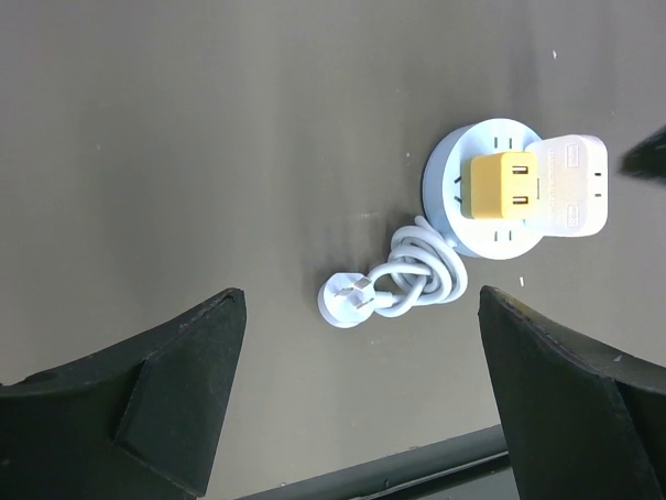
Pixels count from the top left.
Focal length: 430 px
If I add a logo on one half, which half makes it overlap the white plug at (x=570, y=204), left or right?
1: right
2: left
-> 1: right
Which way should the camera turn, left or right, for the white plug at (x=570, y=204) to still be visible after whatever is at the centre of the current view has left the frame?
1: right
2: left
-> 1: right
